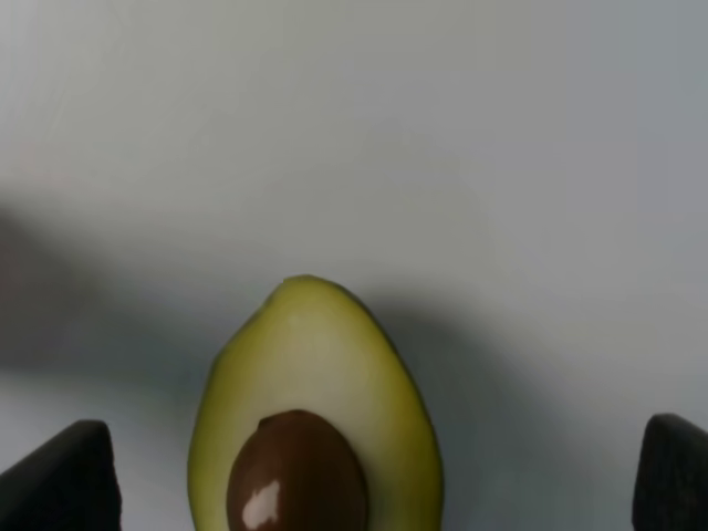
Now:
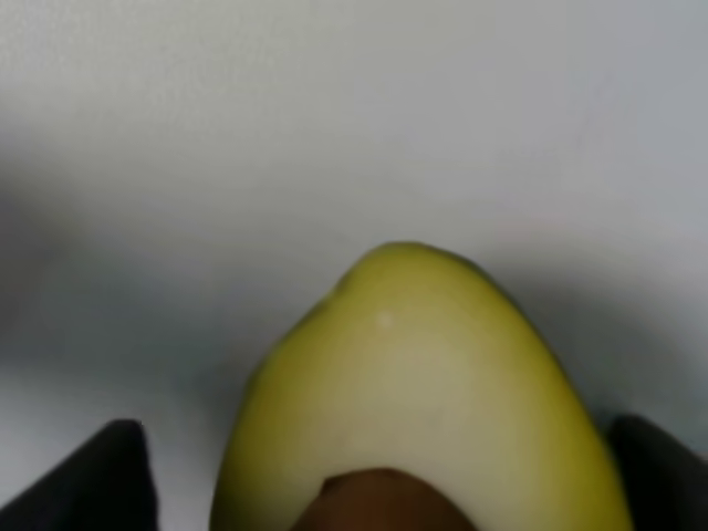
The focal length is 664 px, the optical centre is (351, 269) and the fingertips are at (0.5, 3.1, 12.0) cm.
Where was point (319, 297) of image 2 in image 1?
[255, 309]
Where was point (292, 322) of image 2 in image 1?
[240, 325]
